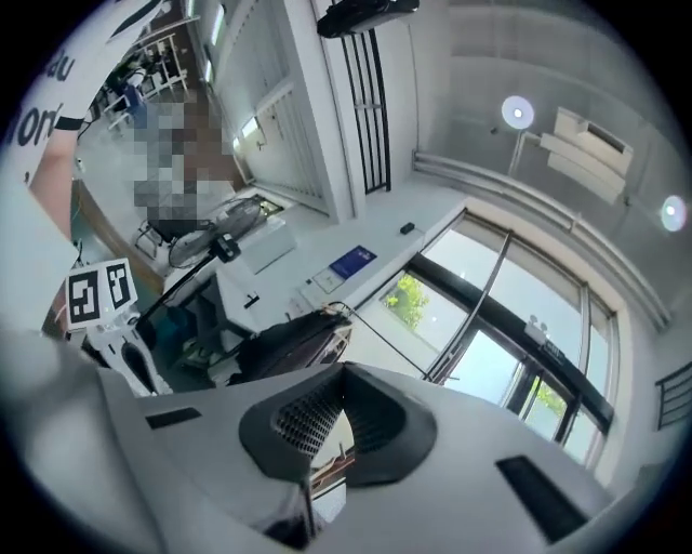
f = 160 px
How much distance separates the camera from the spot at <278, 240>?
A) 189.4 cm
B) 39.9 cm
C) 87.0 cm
A

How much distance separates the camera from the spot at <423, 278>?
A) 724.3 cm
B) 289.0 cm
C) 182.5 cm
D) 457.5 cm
C

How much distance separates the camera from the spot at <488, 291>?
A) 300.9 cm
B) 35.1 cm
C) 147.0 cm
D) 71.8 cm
C

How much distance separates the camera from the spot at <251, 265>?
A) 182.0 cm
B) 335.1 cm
A

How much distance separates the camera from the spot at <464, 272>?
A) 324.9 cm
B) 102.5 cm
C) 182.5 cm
C

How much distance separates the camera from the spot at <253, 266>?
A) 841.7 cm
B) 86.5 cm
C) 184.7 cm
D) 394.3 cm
C

